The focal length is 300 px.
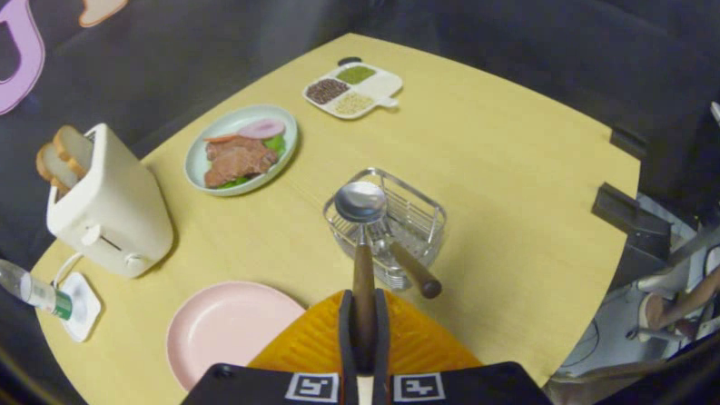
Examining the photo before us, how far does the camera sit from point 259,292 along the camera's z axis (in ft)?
1.010

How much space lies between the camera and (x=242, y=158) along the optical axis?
0.411m

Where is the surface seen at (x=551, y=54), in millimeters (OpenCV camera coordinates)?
(495, -426, 553)

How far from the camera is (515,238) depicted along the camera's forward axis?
0.331m

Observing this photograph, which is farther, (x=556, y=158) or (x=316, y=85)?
(x=316, y=85)

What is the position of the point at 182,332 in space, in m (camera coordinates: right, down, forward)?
(-0.213, 0.186, 0.280)

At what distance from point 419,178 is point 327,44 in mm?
605

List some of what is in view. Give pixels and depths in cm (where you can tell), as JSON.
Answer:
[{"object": "white square coaster", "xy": [86, 304]}, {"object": "wire cutlery holder", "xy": [387, 225]}, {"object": "wooden table", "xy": [507, 148], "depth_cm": 41.7}]

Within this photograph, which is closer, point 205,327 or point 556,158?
point 205,327

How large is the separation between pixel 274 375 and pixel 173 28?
0.733 metres

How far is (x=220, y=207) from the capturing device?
0.415 m

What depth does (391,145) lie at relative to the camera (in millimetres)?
450

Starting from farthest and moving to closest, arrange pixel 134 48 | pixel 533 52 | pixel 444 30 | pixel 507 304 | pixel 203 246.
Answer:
pixel 444 30 > pixel 533 52 > pixel 134 48 > pixel 203 246 > pixel 507 304

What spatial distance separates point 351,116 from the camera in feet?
1.596

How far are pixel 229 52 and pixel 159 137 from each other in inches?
11.87

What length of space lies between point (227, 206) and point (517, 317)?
1.374ft

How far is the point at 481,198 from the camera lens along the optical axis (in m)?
0.372

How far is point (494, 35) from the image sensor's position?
0.645m
